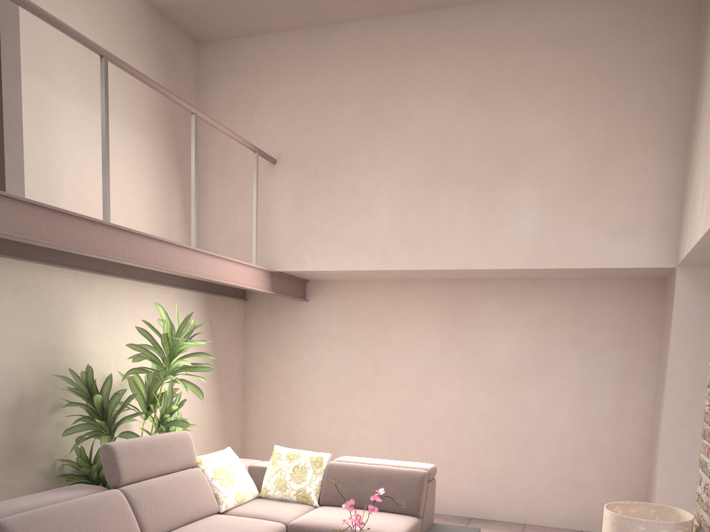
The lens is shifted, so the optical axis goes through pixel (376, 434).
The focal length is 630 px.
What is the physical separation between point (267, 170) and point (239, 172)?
11.1 inches

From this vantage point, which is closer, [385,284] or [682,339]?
[682,339]

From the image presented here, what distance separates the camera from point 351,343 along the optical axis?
246 inches

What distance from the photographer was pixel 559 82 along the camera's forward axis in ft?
15.6

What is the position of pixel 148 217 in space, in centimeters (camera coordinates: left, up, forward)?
(190, 181, 524)

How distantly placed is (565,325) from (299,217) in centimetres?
254

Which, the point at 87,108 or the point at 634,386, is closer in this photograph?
the point at 87,108

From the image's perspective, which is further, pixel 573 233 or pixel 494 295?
pixel 494 295

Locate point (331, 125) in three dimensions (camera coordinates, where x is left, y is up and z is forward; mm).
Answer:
(380, 2634, 5369)

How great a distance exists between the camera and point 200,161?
19.1 feet

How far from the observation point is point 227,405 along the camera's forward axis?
6.41 meters

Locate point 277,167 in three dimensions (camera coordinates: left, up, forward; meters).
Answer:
(0.87, 2.36, 5.57)

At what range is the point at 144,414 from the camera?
15.8 feet

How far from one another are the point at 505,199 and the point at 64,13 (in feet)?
11.1

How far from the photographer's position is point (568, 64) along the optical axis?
473 cm

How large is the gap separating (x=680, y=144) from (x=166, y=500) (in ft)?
14.3

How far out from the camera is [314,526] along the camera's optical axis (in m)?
4.17

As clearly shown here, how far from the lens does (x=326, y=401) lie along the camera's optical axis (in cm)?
640

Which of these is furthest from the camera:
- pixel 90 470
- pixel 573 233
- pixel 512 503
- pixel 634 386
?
pixel 512 503

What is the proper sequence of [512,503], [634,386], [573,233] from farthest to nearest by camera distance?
1. [512,503]
2. [634,386]
3. [573,233]

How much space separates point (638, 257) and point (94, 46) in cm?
384

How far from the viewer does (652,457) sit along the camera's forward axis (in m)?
5.26

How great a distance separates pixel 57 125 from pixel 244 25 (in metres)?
2.01
